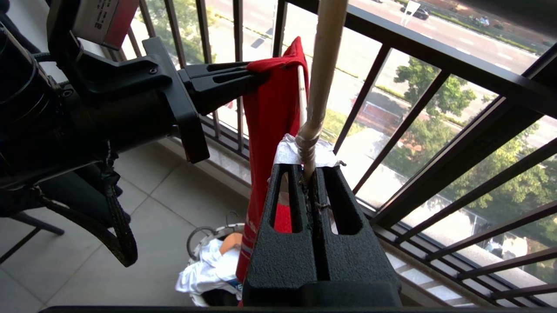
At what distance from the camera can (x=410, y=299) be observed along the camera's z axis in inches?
45.53

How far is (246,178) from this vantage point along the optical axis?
110.7 cm
